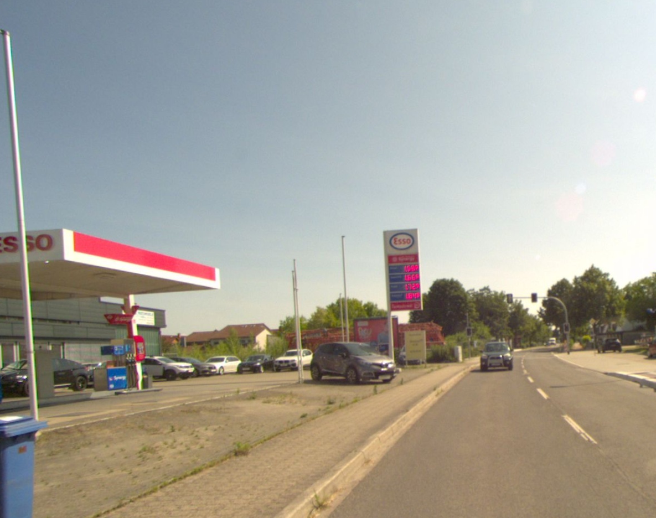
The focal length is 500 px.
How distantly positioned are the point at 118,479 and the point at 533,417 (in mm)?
7126

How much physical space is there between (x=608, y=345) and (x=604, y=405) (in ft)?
123

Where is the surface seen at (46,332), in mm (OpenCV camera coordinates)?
(-13136, 4037, 30133)

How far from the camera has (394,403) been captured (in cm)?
1299

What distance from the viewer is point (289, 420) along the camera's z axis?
35.5 feet

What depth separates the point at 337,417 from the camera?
10992mm

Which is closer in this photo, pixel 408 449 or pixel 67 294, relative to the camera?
pixel 408 449

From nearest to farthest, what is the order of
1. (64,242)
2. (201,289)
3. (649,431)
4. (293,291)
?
(649,431), (64,242), (293,291), (201,289)

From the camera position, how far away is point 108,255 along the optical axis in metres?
17.3

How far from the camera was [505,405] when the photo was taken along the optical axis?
37.7 ft

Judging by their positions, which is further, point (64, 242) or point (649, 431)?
point (64, 242)

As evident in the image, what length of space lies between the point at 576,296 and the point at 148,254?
65.0 meters

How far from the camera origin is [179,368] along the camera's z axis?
35.4m

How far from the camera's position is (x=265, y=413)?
12212 millimetres

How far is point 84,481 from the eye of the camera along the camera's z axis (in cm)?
697

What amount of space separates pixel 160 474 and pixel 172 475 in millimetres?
194

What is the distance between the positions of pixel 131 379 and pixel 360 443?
17.1 m

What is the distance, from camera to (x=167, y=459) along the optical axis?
305 inches

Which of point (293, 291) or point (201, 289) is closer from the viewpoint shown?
point (293, 291)

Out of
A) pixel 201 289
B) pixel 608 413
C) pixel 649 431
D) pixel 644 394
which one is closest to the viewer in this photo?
pixel 649 431

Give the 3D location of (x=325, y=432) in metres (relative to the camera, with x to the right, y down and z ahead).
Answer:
(-0.01, 3.14, 9.22)

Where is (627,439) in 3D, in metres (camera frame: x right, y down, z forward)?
(4.65, 2.77, 6.71)

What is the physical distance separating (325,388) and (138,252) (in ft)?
23.4
